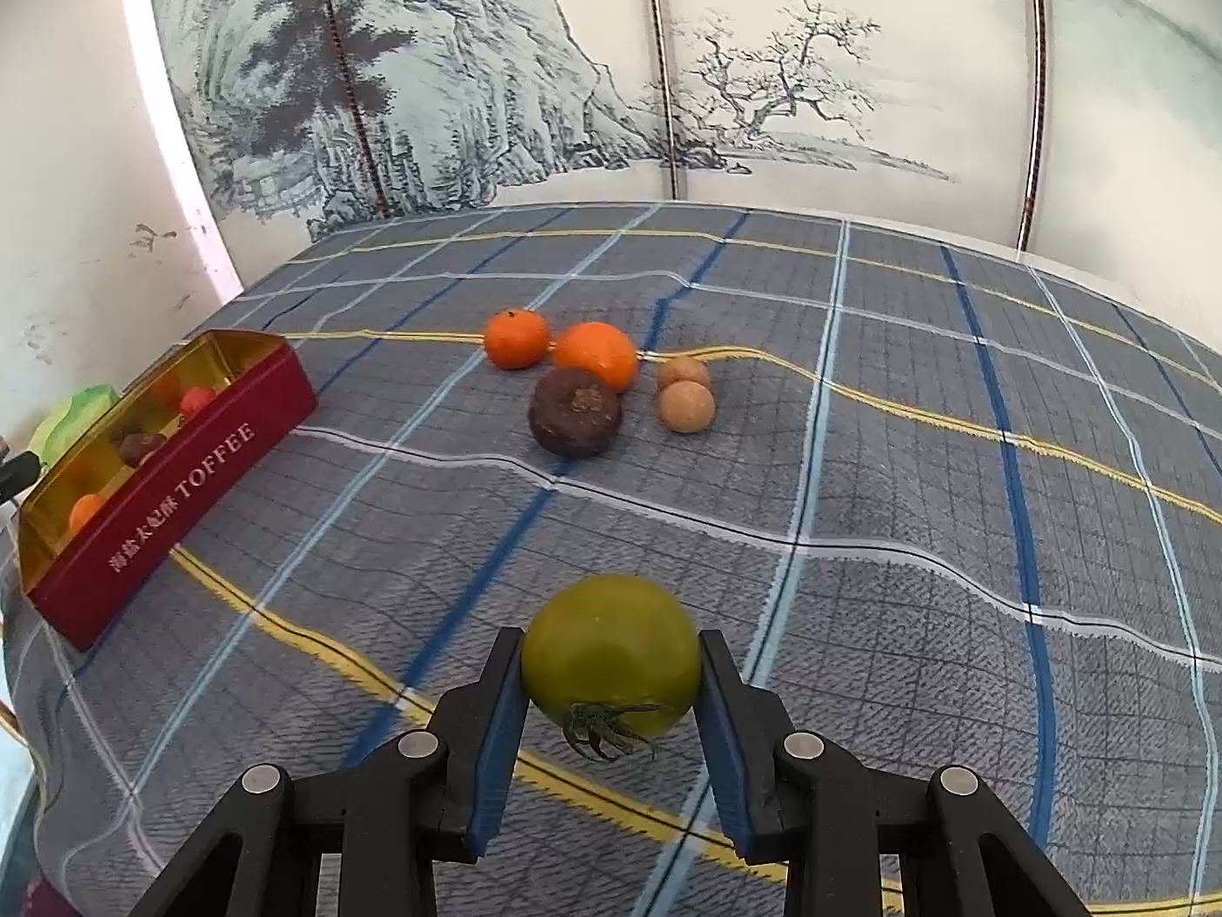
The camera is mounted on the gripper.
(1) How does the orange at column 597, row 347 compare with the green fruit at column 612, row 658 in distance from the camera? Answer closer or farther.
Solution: farther
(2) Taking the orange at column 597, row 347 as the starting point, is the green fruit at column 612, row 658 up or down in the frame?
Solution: down
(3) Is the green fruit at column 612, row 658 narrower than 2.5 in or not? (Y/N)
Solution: Y
